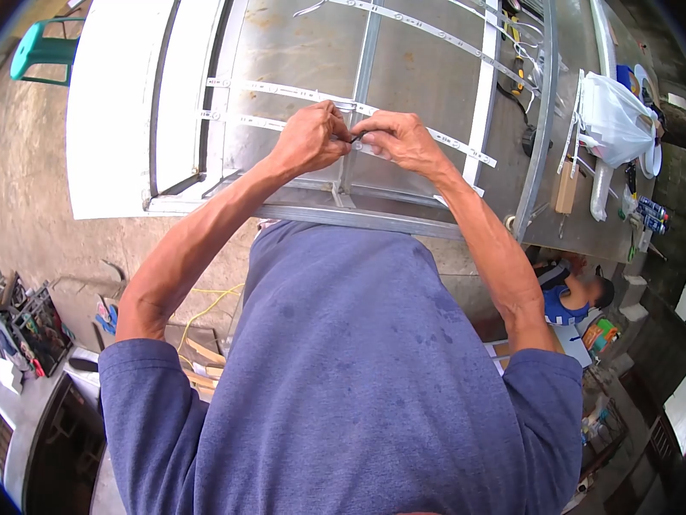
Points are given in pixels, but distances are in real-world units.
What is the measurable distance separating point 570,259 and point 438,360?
1729 millimetres

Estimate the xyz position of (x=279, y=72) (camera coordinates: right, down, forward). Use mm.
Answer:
(-117, -346, 395)

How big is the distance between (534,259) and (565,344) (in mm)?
777

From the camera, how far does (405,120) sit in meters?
0.30

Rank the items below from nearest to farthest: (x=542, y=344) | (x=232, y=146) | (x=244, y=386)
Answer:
(x=244, y=386), (x=542, y=344), (x=232, y=146)

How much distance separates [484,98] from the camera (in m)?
0.36

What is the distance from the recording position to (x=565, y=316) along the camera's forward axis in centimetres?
117.2

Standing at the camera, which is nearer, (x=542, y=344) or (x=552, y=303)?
(x=542, y=344)

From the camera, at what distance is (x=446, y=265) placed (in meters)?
1.55

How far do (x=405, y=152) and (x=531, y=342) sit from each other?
28.7 cm

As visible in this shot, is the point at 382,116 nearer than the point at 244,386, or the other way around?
the point at 244,386

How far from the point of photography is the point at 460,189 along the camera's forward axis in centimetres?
31.8

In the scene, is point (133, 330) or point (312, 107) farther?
point (312, 107)

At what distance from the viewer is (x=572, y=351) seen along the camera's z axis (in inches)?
53.38

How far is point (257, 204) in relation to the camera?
0.29m

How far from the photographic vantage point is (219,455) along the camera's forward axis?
0.404 ft

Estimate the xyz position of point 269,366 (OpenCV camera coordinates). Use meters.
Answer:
(-0.059, 0.087, 0.194)

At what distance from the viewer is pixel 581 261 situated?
1.25 m

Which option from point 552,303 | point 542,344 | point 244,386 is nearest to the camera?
point 244,386

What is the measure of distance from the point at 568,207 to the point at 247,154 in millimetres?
865

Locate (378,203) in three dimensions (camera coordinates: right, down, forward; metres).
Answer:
(0.074, -0.114, 0.542)

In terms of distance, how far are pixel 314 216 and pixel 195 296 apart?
1.45 meters

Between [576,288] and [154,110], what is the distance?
1.92m
